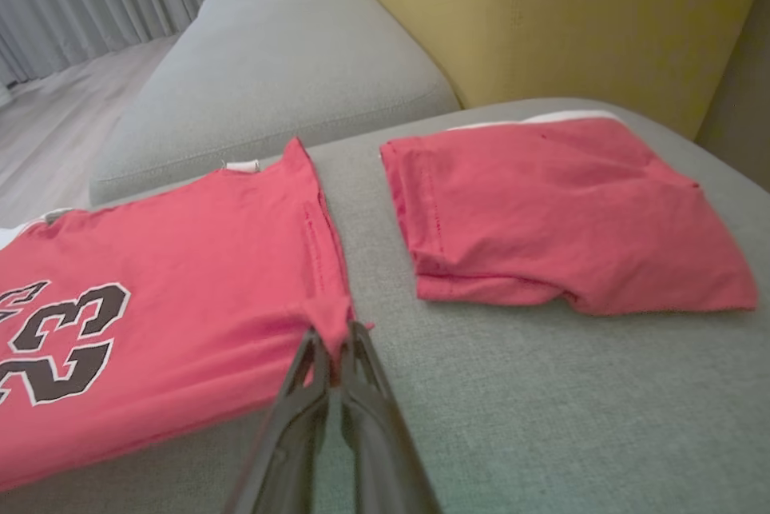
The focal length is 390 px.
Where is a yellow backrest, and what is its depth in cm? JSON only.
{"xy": [627, 45], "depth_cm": 41.6}
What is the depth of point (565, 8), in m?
0.392
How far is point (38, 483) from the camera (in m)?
0.186
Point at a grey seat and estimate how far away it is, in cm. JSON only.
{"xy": [293, 62], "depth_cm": 59.2}
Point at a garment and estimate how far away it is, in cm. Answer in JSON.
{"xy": [549, 213], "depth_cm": 18.6}
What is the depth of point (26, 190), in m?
1.482
